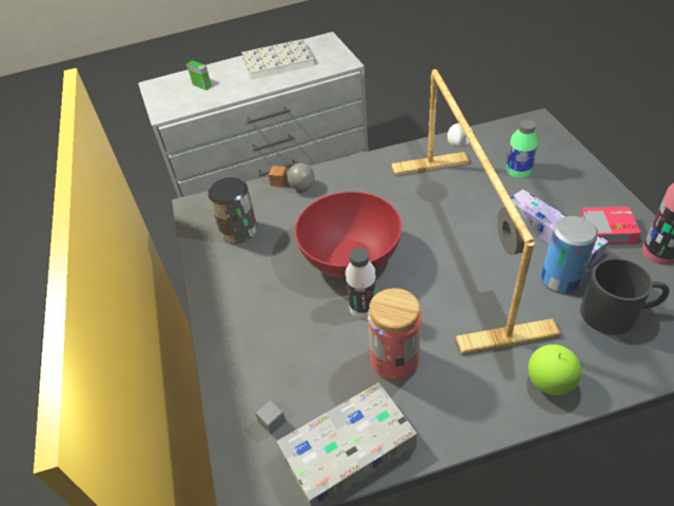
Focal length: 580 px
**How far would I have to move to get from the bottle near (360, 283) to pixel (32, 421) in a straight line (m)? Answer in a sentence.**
The distance separating the bottle near (360, 283) and pixel (32, 421) is roughly 1.550 m.

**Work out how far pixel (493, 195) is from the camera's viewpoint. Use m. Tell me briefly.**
The scene depth at pixel (493, 195) is 1.155 m.

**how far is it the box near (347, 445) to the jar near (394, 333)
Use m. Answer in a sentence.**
A string stretched from the box near (347, 445) to the jar near (394, 333) would measure 0.163 m.

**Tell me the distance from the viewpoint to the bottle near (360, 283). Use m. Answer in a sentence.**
The z-distance from the camera to the bottle near (360, 283) is 0.905 m.

